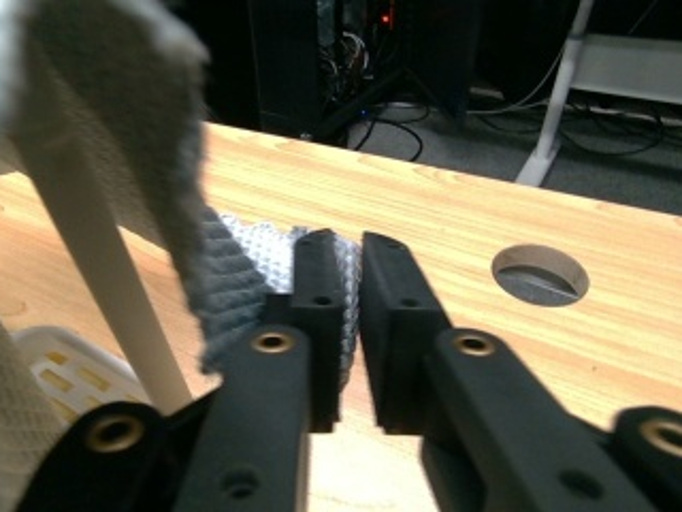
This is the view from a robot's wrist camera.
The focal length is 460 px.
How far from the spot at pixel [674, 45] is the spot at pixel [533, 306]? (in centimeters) ~128.8 cm
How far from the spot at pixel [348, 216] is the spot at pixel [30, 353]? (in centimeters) ~19.9 cm
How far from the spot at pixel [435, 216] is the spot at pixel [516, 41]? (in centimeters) ~162.7 cm
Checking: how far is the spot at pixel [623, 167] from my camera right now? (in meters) ~1.463 m
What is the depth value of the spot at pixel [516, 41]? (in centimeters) ~165.9 cm
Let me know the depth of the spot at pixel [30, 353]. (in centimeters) ~21.6 cm
